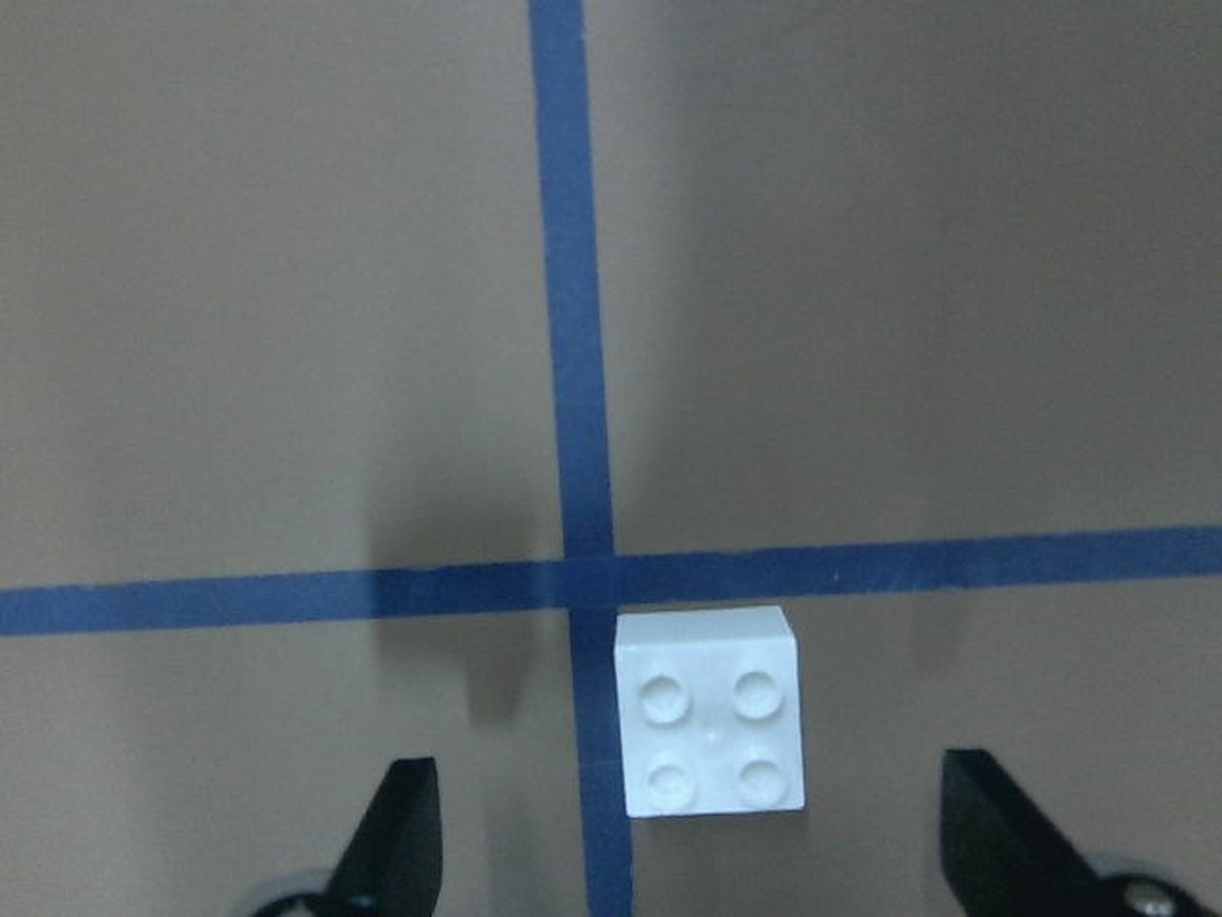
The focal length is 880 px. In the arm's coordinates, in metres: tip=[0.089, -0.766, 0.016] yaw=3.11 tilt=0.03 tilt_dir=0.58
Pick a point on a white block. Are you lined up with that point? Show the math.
White block: at (707, 679)
Where the gripper would land: (684, 778)
Error right in the image ≈ 0.003 m
Error up in the image ≈ 0.021 m
Image right, in the arm's axes = (cos(yaw), sin(yaw)) = (cos(3.11), sin(3.11)) = (-1.000, 0.032)
Image up, in the arm's axes = (-sin(yaw), cos(yaw)) = (-0.032, -1.000)
Move = error right · image right + error up · image up = 0.003 · (-1.000, 0.032) + 0.021 · (-0.032, -1.000) = (-0.004, -0.021) m
Goal = tip + move = (0.089, -0.766) + (-0.004, -0.021) = (0.085, -0.787) m
Length of the move = √((-0.004)² + (-0.021)²) = 0.021 m
Lined up (within 0.02 m)? 0.021 ≥ 0.02, so no
